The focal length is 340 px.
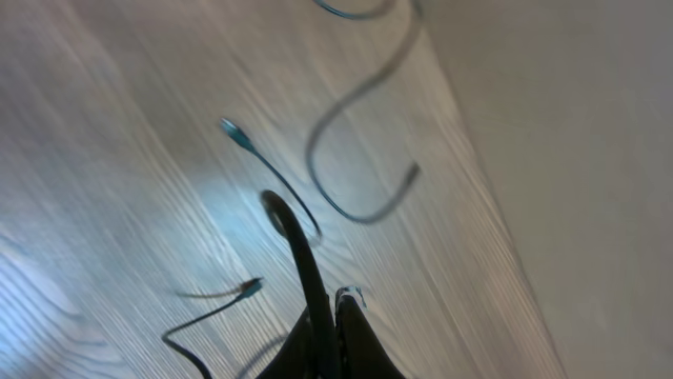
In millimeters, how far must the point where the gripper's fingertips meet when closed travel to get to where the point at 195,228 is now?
333

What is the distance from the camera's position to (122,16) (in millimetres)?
343

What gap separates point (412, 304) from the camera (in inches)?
20.20

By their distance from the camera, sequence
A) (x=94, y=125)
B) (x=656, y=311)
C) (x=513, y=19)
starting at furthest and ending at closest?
1. (x=656, y=311)
2. (x=513, y=19)
3. (x=94, y=125)

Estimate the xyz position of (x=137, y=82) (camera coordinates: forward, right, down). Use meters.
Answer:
(0.353, -0.209, -0.112)

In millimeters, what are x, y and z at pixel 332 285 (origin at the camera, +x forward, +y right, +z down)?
(460, -7, 129)

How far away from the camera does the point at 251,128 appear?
40.1 cm

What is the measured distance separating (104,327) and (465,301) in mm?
496

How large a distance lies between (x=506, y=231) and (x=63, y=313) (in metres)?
0.61

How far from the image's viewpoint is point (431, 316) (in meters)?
0.53

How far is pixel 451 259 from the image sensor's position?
0.53m

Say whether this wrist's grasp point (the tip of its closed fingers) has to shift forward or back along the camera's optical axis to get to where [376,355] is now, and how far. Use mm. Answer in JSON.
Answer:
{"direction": "back", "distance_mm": 34}

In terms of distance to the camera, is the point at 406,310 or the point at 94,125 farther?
the point at 406,310

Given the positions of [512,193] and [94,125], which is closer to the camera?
[94,125]

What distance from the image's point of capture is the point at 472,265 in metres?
0.55

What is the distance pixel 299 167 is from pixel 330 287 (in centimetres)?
16.7

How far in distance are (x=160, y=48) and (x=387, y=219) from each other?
344 millimetres

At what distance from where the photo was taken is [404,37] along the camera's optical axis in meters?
0.47

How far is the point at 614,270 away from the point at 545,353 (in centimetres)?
28.8

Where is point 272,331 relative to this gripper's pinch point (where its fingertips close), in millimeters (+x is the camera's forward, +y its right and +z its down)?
(338, -81, 145)

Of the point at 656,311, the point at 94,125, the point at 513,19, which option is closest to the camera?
the point at 94,125

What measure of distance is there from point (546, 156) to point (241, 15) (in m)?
0.41

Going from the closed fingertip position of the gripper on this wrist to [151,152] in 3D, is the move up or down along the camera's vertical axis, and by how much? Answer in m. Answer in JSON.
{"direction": "up", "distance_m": 0.074}

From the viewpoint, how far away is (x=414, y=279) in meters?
0.51

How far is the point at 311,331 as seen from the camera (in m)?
0.07

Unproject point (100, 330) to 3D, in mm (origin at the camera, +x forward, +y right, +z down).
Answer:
(360, -253, 149)

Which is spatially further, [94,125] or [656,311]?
[656,311]
